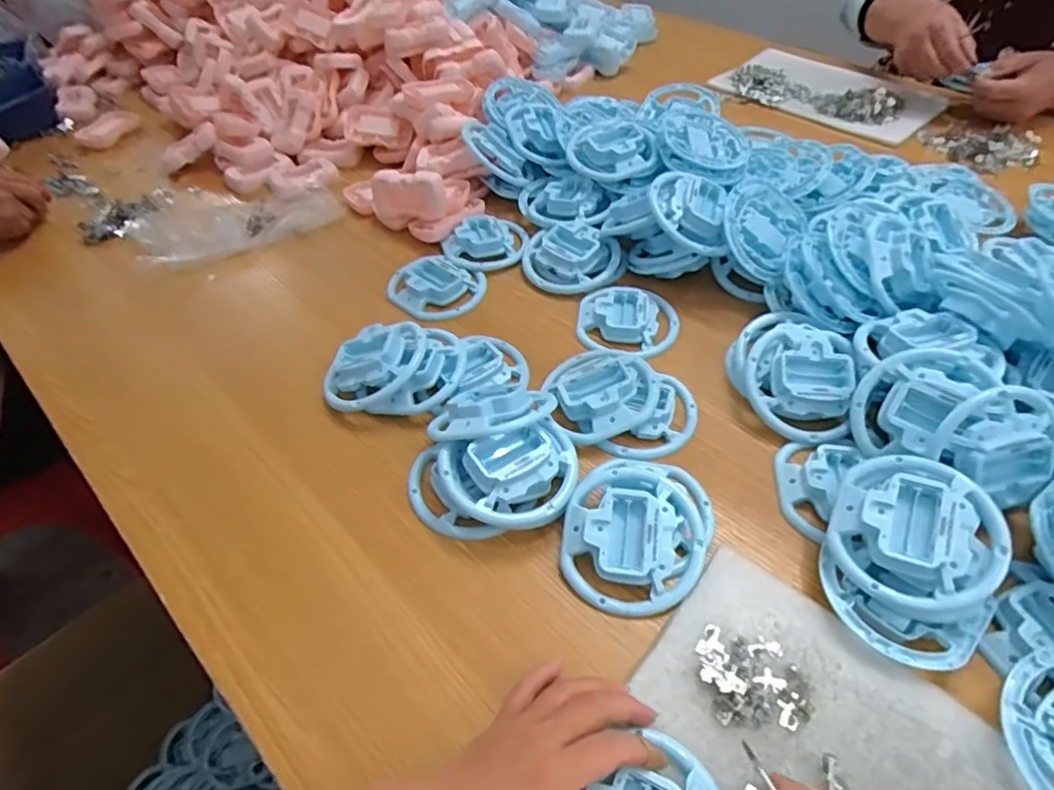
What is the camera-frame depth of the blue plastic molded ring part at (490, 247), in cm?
68.6
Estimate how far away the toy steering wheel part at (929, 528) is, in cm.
40.0
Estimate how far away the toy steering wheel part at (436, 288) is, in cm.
64.5
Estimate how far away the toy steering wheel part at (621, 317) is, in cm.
59.8
